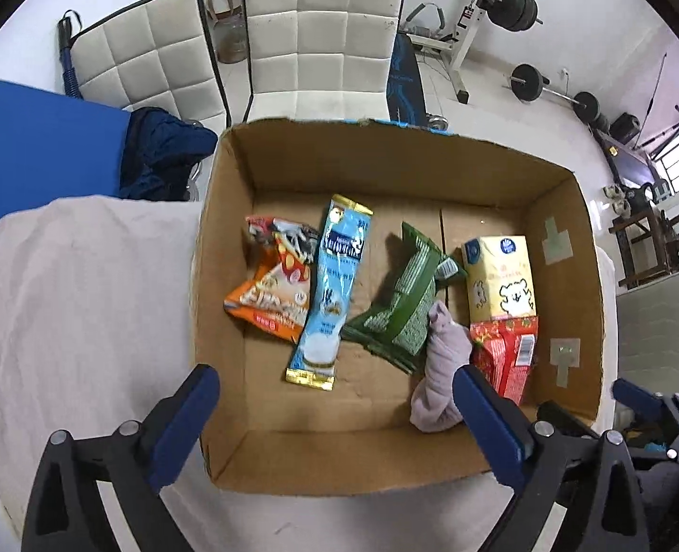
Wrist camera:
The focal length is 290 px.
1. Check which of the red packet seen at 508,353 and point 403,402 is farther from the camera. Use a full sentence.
Between point 403,402 and the red packet seen at 508,353, the one that lies farther from the camera is point 403,402.
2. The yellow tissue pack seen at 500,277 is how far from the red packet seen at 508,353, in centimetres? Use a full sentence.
Measured point to point, the red packet seen at 508,353 and the yellow tissue pack seen at 500,277 are 6.4 centimetres apart.
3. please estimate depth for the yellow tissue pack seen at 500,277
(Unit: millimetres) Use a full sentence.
The distance between the lens and the yellow tissue pack seen at 500,277 is 222 millimetres.
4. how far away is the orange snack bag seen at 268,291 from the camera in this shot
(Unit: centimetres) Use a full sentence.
The distance between the lens and the orange snack bag seen at 268,291 is 20.0 centimetres.
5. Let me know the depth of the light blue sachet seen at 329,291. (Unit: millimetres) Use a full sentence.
The light blue sachet seen at 329,291 appears at a camera distance of 229 millimetres.
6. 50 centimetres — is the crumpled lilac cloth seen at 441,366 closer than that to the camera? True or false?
True
